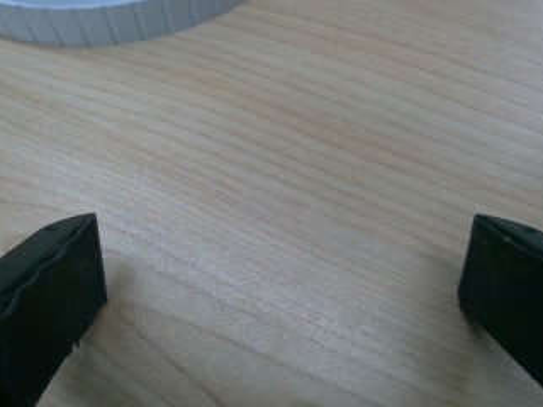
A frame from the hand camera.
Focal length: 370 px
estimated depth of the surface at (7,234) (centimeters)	9.9
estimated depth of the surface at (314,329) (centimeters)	9.3
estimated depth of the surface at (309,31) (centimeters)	14.3
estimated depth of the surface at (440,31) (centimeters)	14.7
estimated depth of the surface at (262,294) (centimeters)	9.6
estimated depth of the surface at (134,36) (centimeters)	13.4
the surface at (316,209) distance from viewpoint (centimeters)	10.8
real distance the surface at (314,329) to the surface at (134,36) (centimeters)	12.0
